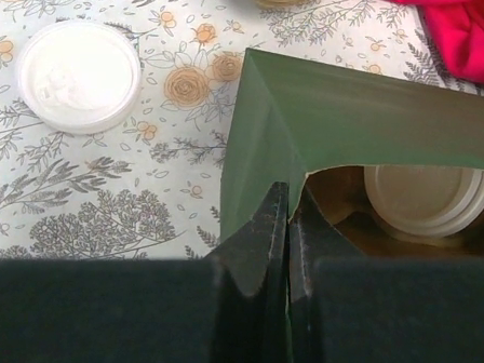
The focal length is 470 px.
Find the true width of the loose white lid seen at (79, 75).
a: 3.7 inches
b: 1.0 inches
c: 0.5 inches
d: 1.9 inches
Answer: a
Let me know the depth of the loose white lid seen at (79, 75).
a: 31.9 inches
b: 14.7 inches
c: 69.4 inches
Answer: b
